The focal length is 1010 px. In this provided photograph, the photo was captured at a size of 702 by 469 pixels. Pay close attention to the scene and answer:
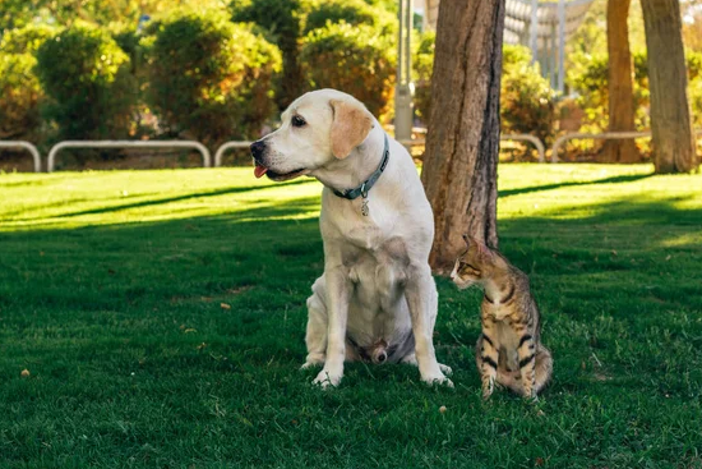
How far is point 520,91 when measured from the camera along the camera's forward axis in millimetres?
23203

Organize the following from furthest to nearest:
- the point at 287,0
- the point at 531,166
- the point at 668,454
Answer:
the point at 287,0 → the point at 531,166 → the point at 668,454

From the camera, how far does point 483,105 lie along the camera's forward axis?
8.67 metres

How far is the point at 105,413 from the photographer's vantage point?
501cm

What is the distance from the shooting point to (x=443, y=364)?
19.7 feet

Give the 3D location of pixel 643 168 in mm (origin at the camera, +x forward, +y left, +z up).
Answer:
(19073, -5524, 1252)

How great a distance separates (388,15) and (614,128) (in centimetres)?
773

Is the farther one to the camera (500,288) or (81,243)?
(81,243)

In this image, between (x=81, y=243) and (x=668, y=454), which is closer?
(x=668, y=454)

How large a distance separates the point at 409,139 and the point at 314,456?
15485mm

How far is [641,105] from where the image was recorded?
2559cm

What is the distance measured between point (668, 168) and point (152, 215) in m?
9.10

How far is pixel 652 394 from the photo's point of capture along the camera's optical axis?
533 centimetres

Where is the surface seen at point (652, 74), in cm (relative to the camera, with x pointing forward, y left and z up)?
(1729, -516, 273)

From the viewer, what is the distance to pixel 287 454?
444 centimetres

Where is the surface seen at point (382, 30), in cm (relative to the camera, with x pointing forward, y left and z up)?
(2550, -79, 516)

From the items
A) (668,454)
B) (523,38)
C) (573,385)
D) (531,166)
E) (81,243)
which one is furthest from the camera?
(523,38)

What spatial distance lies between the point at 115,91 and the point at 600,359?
18243mm

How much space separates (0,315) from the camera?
765cm

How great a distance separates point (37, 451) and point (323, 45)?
1913 centimetres

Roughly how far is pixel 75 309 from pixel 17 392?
253cm

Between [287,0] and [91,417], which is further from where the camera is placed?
[287,0]

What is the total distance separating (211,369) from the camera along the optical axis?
5.95 m
